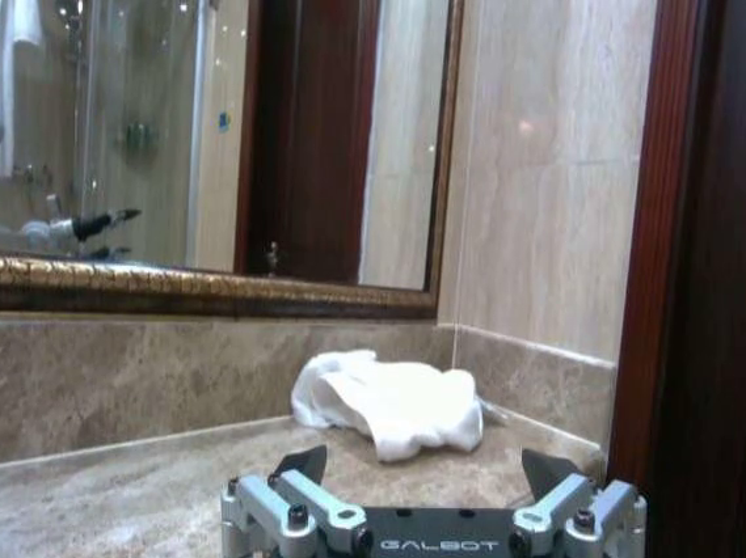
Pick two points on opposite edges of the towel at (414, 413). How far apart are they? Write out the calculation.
True size ≈ 31.9 cm
Edge pixels: (293, 388), (482, 428)
Size in the image = √((482 − 293)² + (428 − 388)²) = 193 px
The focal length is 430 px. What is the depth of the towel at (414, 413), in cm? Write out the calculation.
Depth = focal length × true size ÷ size in the image = 430 × 31.9 ÷ 193 = 71.1 cm
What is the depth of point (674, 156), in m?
0.719
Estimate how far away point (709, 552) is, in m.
0.773
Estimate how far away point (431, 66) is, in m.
1.115
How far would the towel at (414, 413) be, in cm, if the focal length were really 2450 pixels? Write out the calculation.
Depth = focal length × true size ÷ size in the image = 2450 × 31.9 ÷ 193 = 404.9 cm
